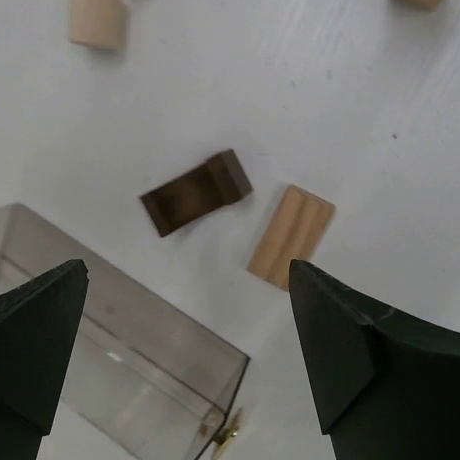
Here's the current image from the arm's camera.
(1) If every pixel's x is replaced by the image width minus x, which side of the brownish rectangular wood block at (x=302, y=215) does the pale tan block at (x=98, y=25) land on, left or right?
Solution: right
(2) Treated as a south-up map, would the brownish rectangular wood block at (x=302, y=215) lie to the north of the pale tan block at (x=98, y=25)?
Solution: yes
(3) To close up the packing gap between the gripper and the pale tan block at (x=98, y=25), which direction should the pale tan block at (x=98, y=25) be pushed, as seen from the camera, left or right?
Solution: right
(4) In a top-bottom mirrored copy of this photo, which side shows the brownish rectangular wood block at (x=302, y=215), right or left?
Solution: right
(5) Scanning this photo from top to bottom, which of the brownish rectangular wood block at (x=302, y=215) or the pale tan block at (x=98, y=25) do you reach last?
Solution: the brownish rectangular wood block
